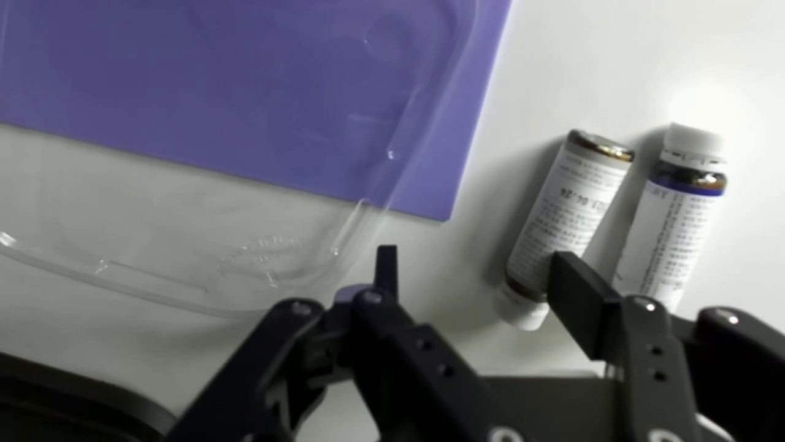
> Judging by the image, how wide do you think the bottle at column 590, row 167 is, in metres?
0.023
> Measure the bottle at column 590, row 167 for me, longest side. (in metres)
0.078
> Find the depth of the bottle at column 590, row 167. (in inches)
6.1
